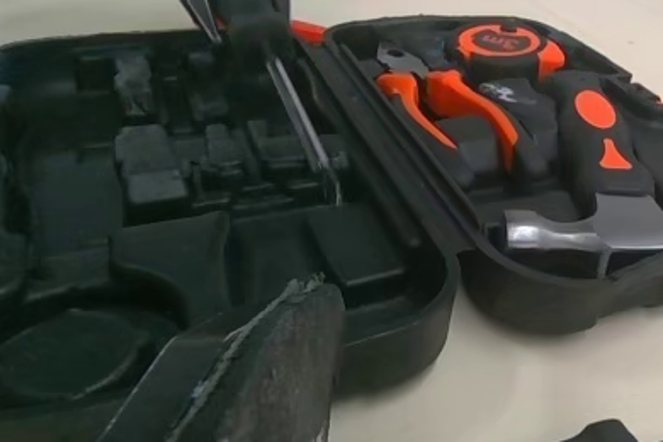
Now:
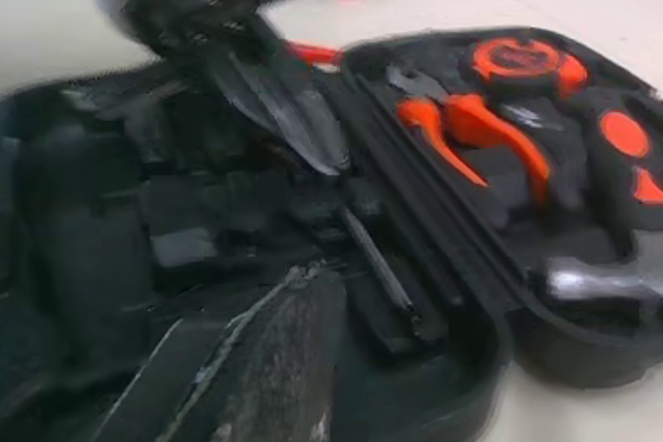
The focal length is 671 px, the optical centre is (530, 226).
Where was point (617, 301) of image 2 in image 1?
[571, 253]
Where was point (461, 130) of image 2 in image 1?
[439, 101]
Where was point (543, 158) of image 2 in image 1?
[513, 128]
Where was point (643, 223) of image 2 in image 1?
[604, 187]
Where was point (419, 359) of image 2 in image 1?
[370, 292]
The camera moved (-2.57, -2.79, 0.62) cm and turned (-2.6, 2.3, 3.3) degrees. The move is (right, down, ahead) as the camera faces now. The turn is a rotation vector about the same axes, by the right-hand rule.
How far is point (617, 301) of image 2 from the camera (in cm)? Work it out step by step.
Match in image 1: (571, 253)
Lens distortion: small
With the camera's turn undone = (571, 253) rotated by (2.6, -2.3, -3.3) degrees = (545, 221)
Shift in y = 221 − 301 = -80 px
Pixels from centre = 221 − 226 = -5 px
Depth = (focal length × move down − pixels from centre × move ahead) / shift = (671 × (-2.79) − (-5) × 0.62) / (-80) = (-1872.09 − (-3.1)) / (-80) = -1868.99 / (-80) = 23.4 cm
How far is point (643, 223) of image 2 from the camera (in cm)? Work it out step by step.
Match in image 1: (604, 187)
Lens distortion: small
With the camera's turn undone = (604, 187) rotated by (2.6, -2.3, -3.3) degrees = (574, 153)
Shift in y = 153 − 223 = -70 px
Pixels from centre = 153 − 226 = -73 px
Depth = (focal length × move down − pixels from centre × move ahead) / shift = (671 × (-2.79) − (-73) × 0.62) / (-70) = (-1872.09 − (-45.26)) / (-70) = -1826.83 / (-70) = 26.1 cm
